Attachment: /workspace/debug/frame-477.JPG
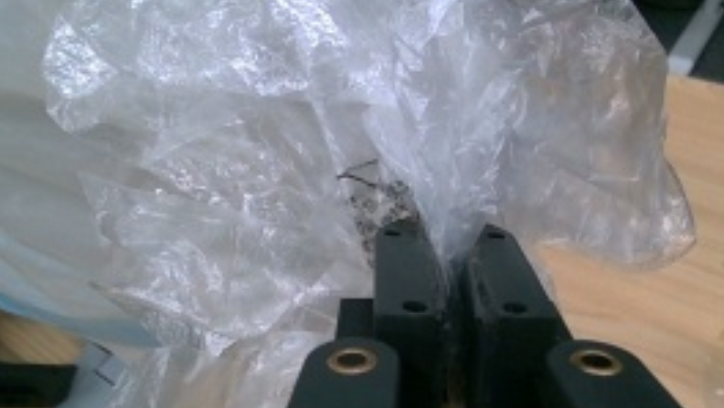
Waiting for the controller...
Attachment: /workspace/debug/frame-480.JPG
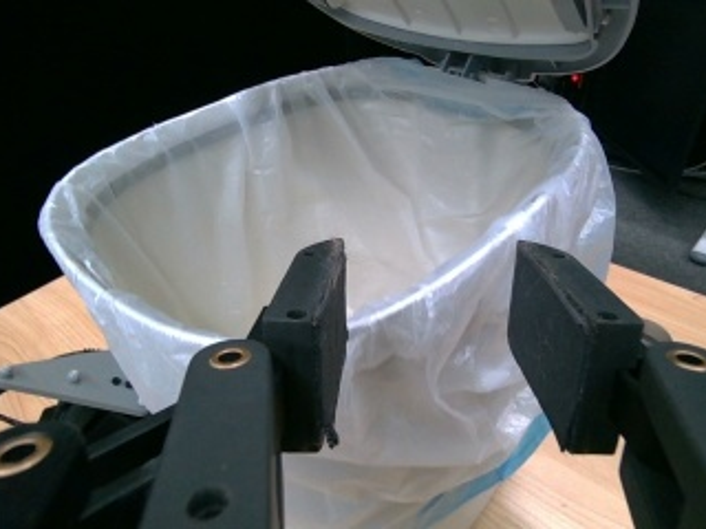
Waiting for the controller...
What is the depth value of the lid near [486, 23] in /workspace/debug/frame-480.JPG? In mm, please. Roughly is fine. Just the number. 214
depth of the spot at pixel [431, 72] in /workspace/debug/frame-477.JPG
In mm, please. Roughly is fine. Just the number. 111
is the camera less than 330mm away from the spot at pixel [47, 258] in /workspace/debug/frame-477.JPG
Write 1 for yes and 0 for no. 1
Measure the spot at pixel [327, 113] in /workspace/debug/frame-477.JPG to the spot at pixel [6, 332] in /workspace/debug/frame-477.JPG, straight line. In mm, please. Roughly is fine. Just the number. 326
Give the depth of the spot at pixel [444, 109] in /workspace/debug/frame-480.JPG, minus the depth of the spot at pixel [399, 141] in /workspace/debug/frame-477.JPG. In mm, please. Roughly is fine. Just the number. 144
